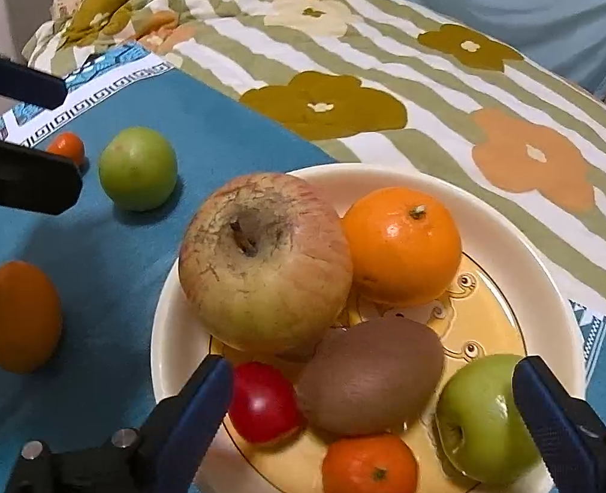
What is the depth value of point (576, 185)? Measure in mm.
532 millimeters
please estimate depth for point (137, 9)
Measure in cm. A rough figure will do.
82 centimeters
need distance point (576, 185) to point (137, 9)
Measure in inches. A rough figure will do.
47 inches
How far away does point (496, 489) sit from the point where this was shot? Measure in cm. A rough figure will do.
11 centimeters
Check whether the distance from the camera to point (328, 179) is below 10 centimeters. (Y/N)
N
